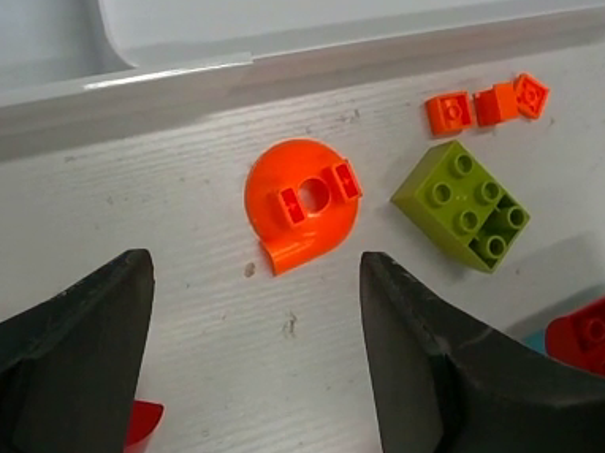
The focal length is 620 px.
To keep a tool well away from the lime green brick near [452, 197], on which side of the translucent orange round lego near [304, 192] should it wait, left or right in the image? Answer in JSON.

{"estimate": "left"}

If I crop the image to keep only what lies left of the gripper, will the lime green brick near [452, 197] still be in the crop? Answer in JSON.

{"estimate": "no"}

